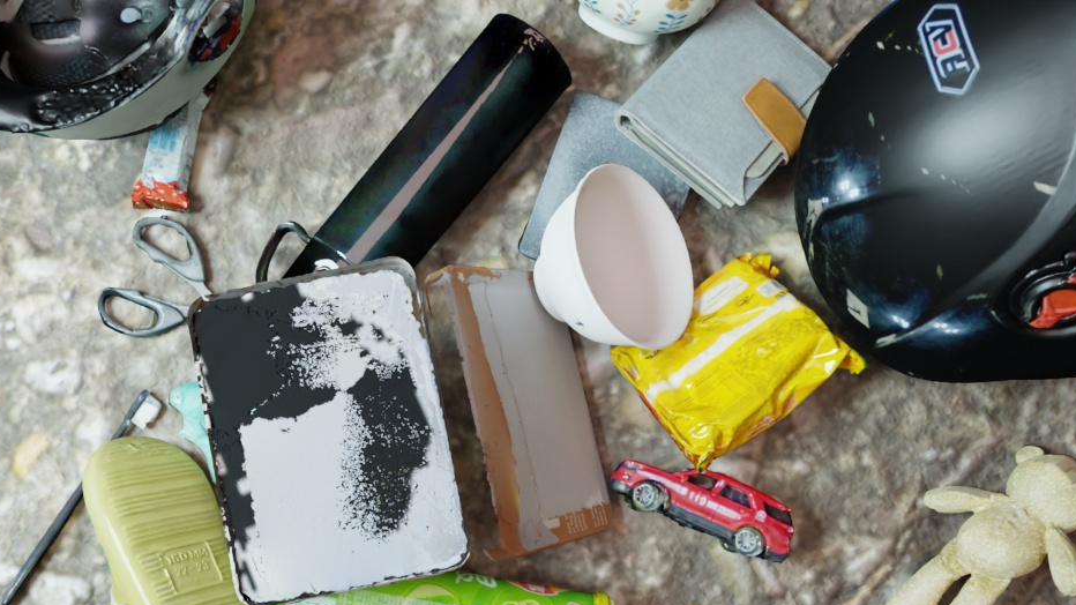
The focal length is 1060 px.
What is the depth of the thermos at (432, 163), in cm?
70.1
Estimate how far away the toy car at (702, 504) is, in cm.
68.1
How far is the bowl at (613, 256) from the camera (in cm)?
67.0
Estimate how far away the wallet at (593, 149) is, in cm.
71.8
